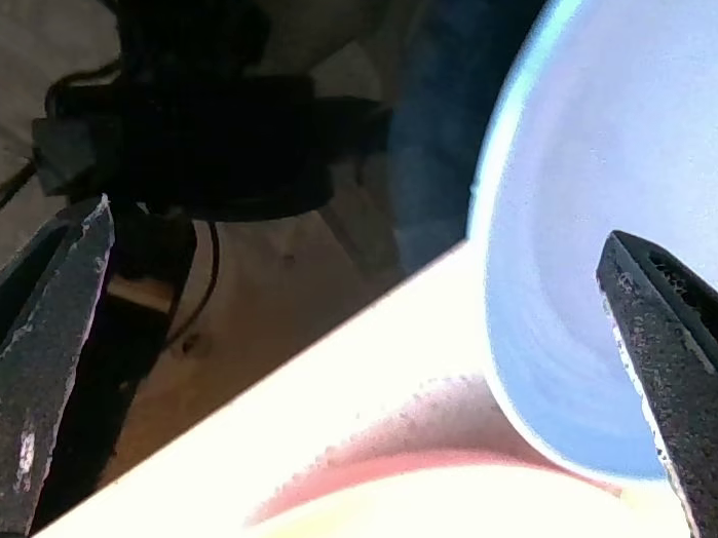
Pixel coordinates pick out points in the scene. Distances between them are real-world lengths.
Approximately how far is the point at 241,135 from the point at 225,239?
27 millimetres

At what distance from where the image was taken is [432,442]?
223 mm

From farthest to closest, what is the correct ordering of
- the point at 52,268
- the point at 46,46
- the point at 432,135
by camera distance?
1. the point at 432,135
2. the point at 46,46
3. the point at 52,268

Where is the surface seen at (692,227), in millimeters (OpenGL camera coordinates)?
(101, 13, -213)

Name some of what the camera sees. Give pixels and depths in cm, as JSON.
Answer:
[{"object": "grey-blue plate", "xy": [716, 152], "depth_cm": 20.5}]

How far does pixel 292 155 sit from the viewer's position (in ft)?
0.543

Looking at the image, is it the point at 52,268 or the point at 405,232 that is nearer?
the point at 52,268

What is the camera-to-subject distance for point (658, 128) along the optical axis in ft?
0.642

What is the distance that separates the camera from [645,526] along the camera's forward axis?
9.96 inches

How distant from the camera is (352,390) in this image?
203 mm

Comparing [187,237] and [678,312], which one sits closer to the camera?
[678,312]

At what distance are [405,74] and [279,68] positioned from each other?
0.032 m

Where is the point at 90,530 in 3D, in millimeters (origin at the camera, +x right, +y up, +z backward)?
(-82, -80, -197)

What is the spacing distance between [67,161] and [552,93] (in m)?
0.119

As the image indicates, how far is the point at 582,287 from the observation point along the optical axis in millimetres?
204

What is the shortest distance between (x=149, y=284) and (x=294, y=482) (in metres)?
0.085

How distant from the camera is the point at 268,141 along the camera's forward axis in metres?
0.162

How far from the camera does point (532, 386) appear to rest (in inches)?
7.55
